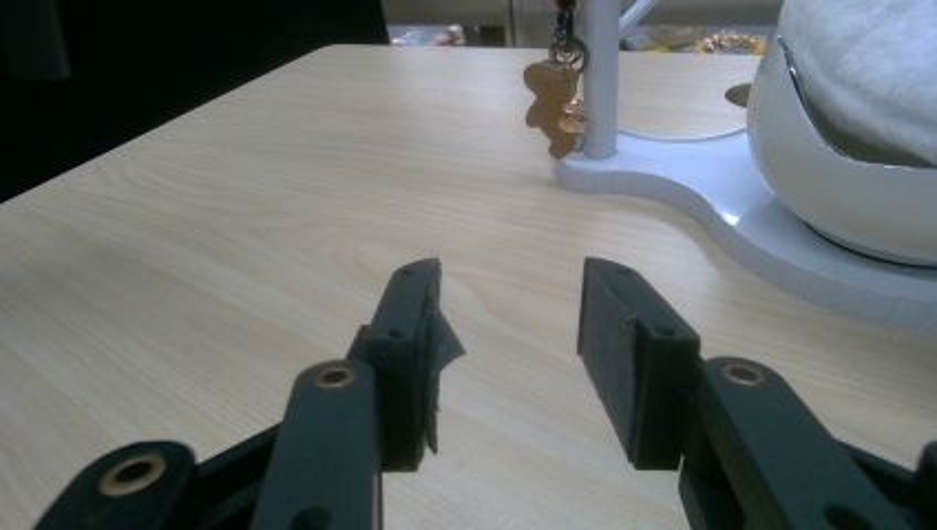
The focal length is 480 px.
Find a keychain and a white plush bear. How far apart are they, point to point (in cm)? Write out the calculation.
Keychain: pixel (551, 76), depth ≈ 26.6 cm
White plush bear: pixel (860, 43), depth ≈ 15.5 cm
Offset across the image ≈ 8.8 cm
Depth offset = 26.6 - 15.5 = 11.1 cm
Distance = √(offset across the image² + depth offset²) = √(8.8² + 11.1²) = 14.2 cm
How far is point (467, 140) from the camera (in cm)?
37.6
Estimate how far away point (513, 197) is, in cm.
30.1
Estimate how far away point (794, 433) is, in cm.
5.6
